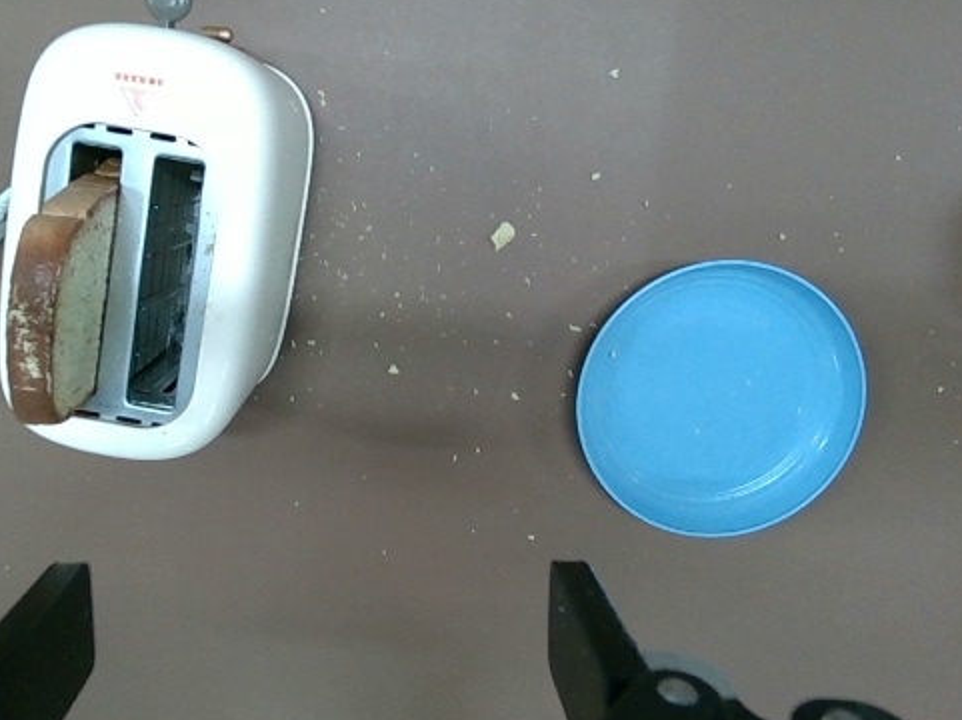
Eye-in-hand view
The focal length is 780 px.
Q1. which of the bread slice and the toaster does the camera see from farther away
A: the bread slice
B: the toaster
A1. B: the toaster

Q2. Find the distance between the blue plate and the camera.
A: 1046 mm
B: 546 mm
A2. B: 546 mm

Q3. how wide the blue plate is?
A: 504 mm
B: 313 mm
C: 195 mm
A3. C: 195 mm

